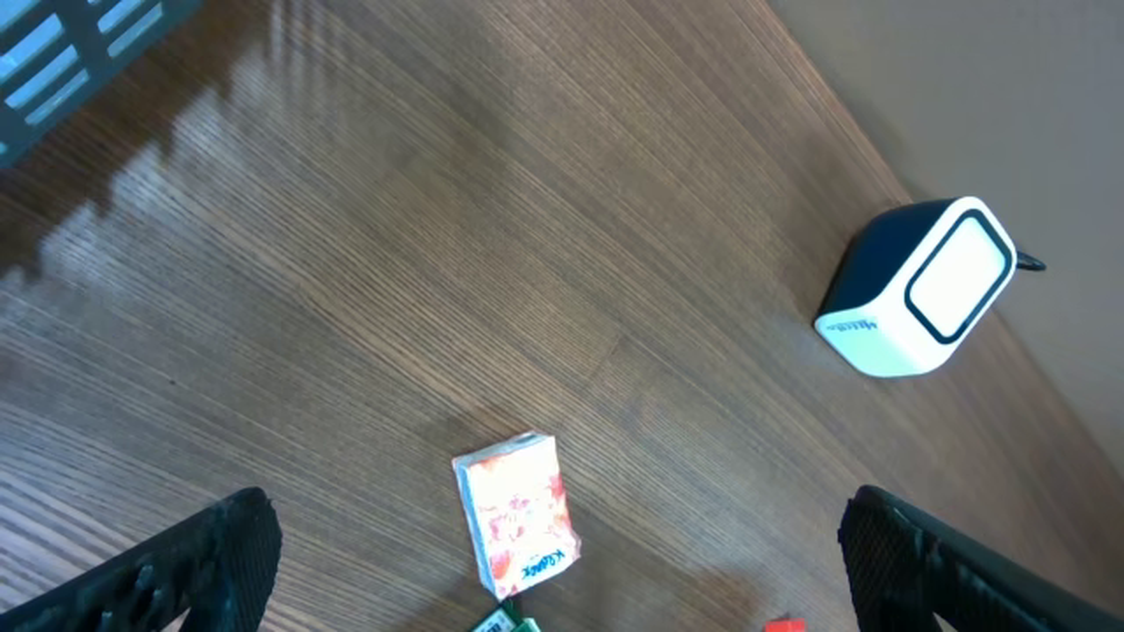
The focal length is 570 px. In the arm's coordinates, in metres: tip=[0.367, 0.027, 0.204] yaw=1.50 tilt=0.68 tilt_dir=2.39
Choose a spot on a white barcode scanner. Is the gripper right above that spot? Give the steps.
White barcode scanner: at (931, 260)
Going straight down, the gripper lands at: (367, 404)
Offset right in the picture ≈ 0.358 m
Offset up in the picture ≈ 0.093 m
Picture right, in the arm's axes = (cos(yaw), sin(yaw)) = (cos(1.50), sin(1.50)) = (0.071, 0.997)
Picture up, in the arm's axes = (-sin(yaw), cos(yaw)) = (-0.997, 0.071)
Move = offset right · picture right + offset up · picture up = 0.358 · (0.071, 0.997) + 0.093 · (-0.997, 0.071) = (-0.067, 0.364) m
Goal = tip + move = (0.367, 0.027) + (-0.067, 0.364) = (0.300, 0.391) m
Distance to move = √((-0.067)² + 0.364²) = 0.370 m
Lined up (within 0.02 m)? 0.370 ≥ 0.02, so no
